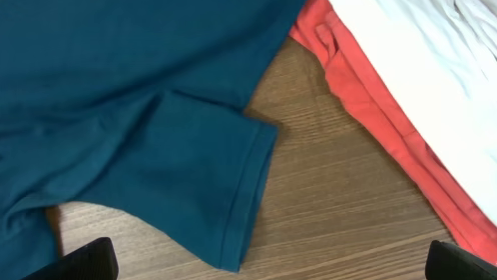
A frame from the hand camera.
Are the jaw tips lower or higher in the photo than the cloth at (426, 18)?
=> lower
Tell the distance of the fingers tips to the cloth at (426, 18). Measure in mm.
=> 302 mm
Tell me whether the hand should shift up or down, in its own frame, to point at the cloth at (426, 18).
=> up
